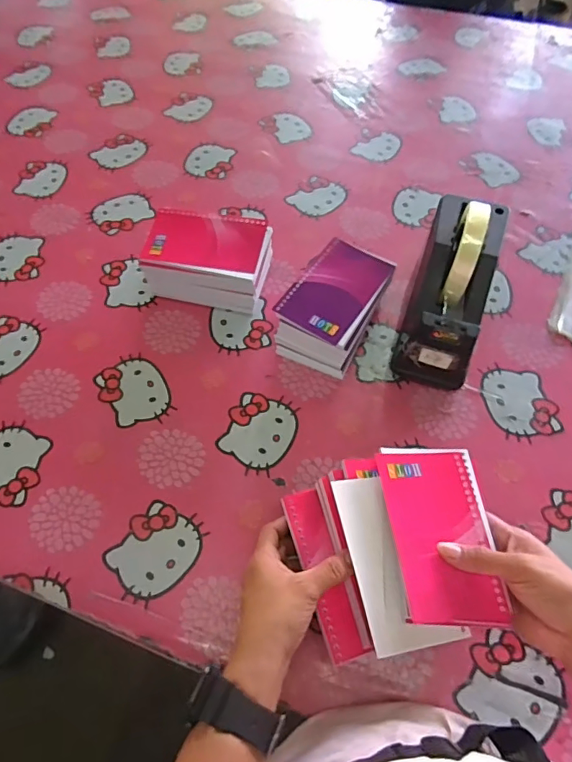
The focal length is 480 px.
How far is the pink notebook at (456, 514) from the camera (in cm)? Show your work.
Endpoints: (425, 448), (463, 626)
Physical size: about 14.5 cm
Size in the image = sqrt((463 - 425)^2 + (626 - 448)^2) = 182 px
Depth = focal length * physical size / size in the image = 480 * 14.5 / 182 = 38.2 cm
